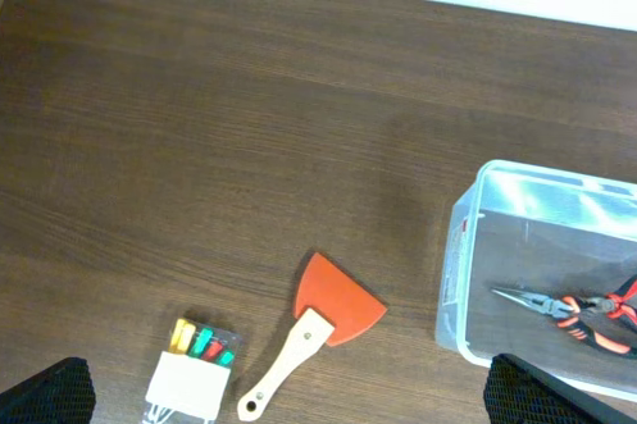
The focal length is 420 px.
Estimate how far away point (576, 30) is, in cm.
52.9
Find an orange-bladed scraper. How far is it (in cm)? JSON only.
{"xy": [337, 309], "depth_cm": 43.9}
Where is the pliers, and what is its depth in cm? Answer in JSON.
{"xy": [565, 309], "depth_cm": 43.7}
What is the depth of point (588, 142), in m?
0.491
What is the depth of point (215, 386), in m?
0.407
